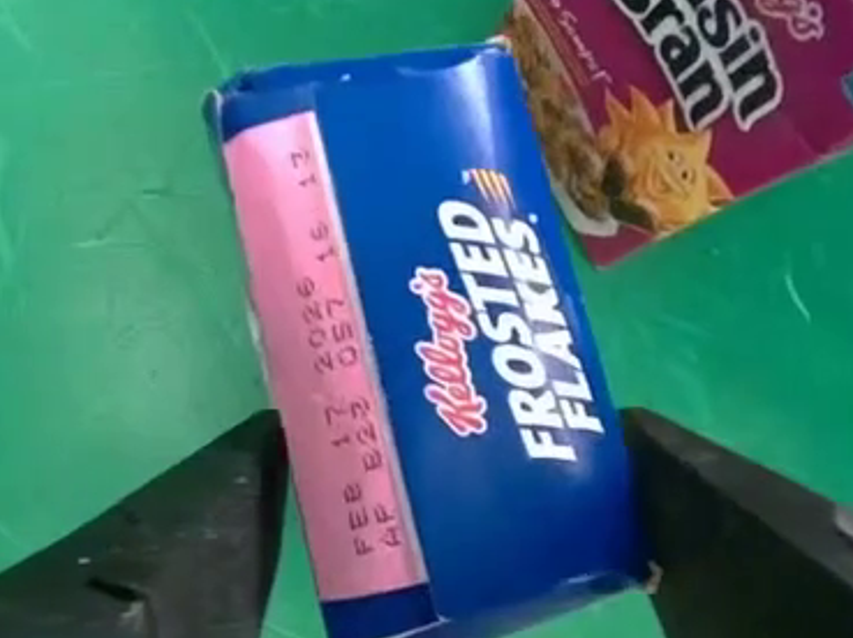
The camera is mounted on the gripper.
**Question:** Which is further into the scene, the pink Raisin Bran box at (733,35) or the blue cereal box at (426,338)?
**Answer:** The pink Raisin Bran box.

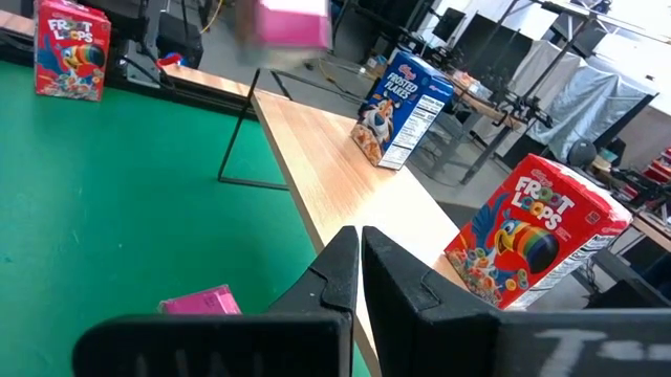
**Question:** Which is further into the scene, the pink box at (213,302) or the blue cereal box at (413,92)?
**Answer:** The blue cereal box.

